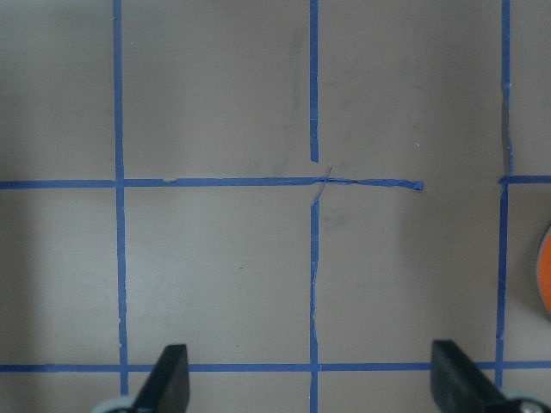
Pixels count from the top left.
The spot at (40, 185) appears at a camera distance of 50.2 centimeters.
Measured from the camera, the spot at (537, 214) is 50.0 centimeters away.
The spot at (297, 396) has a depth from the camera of 51.4 centimeters.
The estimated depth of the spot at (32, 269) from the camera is 50.8 centimeters.
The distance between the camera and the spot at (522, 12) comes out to 48.6 centimeters.
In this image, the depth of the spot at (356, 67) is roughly 49.1 centimeters.
